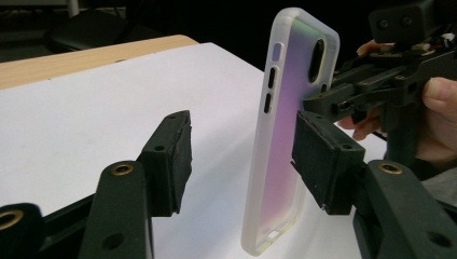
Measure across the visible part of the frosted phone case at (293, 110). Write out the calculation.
True span ≈ 15.1 cm
Edges: (271, 243), (309, 15)
Span in pixels = √((309 - 271)² + (243 - 15)²) = 231 px
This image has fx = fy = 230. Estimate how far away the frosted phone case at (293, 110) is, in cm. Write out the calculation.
Depth = focal length · true span / span in pixels = 230 · 15.1 / 231 = 15.0 cm
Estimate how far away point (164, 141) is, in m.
0.09
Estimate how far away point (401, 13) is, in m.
0.18
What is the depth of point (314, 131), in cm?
8.8
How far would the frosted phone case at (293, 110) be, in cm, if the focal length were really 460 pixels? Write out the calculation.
Depth = focal length · true span / span in pixels = 460 · 15.1 / 231 = 30.1 cm
